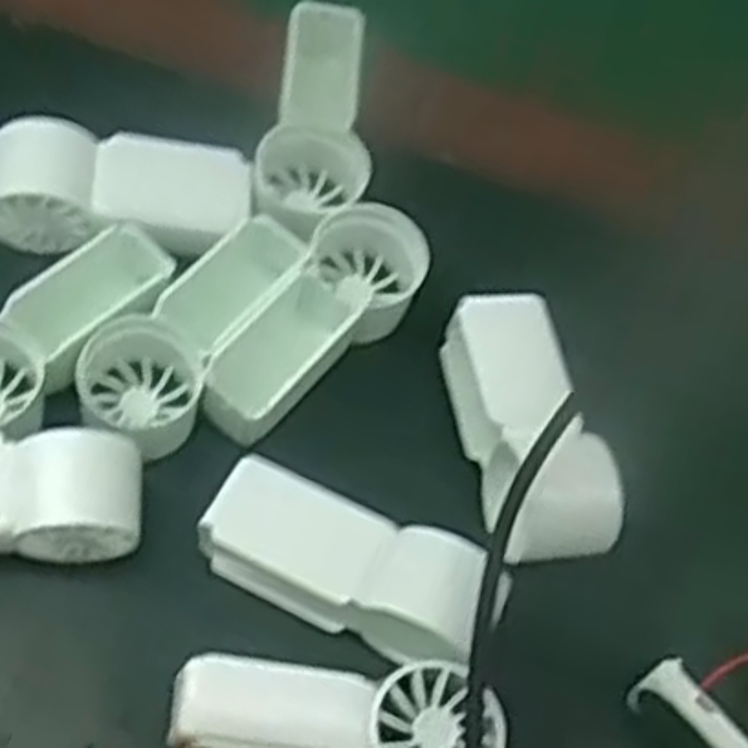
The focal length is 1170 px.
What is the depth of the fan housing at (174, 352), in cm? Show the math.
Edges: (252, 216), (113, 431)
Actual size ≈ 8.7 cm
Apparent size = √((252 − 113)² + (431 − 216)²) = 256 px
Distance = focal length × actual size ÷ apparent size = 1170 × 8.7 ÷ 256 = 39.8 cm
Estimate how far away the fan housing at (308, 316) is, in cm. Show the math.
Edges: (406, 216), (227, 436)
Actual size ≈ 9.8 cm
Apparent size = √((406 − 227)² + (436 − 216)²) = 284 px
Distance = focal length × actual size ÷ apparent size = 1170 × 9.8 ÷ 284 = 40.4 cm
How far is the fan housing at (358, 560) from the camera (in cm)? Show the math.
Edges: (201, 516), (473, 624)
Actual size ≈ 9.2 cm
Apparent size = √((473 − 201)² + (624 − 516)²) = 293 px
Distance = focal length × actual size ÷ apparent size = 1170 × 9.2 ÷ 293 = 36.7 cm
